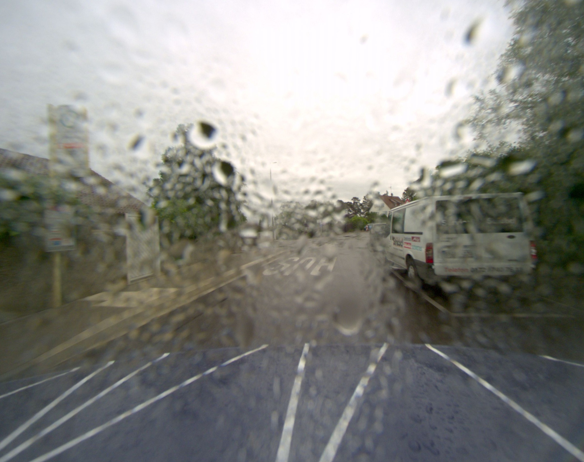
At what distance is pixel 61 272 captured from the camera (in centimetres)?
478

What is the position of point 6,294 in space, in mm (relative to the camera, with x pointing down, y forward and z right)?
(977, 4007, -4418)

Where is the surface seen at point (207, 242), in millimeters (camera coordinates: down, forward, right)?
(481, 10613, -3660)

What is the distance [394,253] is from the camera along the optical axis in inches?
252

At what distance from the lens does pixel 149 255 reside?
23.8 feet

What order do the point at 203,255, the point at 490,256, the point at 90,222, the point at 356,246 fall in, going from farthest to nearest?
1. the point at 356,246
2. the point at 203,255
3. the point at 90,222
4. the point at 490,256

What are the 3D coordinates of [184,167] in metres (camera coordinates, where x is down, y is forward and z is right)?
(-2.90, 10.94, -4.81)

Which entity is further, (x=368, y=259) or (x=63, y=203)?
(x=368, y=259)

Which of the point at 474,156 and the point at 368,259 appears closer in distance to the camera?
the point at 368,259

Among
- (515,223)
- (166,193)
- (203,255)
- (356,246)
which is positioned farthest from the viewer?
(356,246)

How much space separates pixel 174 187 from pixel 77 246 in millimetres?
4409

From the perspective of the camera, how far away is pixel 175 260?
8.29 meters

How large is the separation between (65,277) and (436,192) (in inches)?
583

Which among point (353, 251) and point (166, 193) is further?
point (353, 251)

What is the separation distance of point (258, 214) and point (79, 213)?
2376 cm

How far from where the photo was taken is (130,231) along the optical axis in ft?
21.6

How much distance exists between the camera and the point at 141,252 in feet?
22.8

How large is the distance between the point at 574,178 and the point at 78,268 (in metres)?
10.3

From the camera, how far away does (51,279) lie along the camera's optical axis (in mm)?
4469

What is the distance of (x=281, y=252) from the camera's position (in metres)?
12.9

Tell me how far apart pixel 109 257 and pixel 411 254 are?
690 centimetres

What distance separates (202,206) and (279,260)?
4121 millimetres

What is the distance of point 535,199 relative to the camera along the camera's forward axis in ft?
19.6
